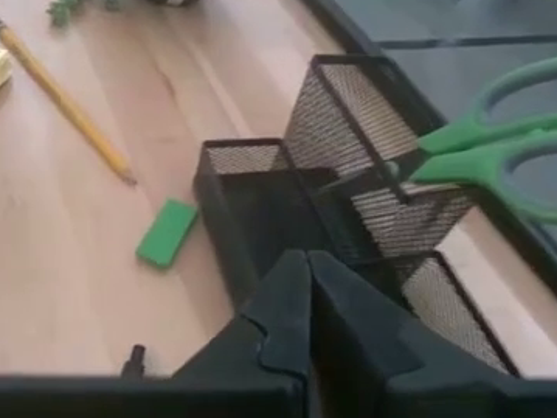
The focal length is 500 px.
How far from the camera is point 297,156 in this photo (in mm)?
308

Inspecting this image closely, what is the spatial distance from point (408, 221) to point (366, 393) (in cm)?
18.7

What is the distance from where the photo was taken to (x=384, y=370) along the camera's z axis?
62 mm

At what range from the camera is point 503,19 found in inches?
119.40

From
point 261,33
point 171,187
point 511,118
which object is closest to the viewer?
point 511,118

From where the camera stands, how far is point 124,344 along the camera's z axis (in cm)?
24.3

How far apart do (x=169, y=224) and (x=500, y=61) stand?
2.758 metres

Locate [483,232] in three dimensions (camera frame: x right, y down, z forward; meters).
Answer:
(0.150, 0.017, 0.376)

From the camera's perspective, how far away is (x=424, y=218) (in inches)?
9.60

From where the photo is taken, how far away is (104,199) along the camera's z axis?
0.295 m

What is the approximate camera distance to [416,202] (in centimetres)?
22.6

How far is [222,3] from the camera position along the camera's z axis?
0.483 m

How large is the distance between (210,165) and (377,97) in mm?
107

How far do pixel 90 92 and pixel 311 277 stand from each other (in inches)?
12.10

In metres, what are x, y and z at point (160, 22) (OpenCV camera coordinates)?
(-0.103, -0.162, 0.433)

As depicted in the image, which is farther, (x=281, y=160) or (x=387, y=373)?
(x=281, y=160)

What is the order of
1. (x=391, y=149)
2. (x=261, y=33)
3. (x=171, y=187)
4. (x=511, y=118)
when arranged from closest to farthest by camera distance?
(x=511, y=118)
(x=391, y=149)
(x=171, y=187)
(x=261, y=33)

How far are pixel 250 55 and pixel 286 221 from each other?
18.9 cm

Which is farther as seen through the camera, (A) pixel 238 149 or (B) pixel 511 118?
(A) pixel 238 149

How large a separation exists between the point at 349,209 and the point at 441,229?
0.052m

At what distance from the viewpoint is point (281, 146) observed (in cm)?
31.8

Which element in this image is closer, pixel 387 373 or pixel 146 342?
pixel 387 373

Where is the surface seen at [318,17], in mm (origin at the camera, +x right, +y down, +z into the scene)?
(41, -196, 517)
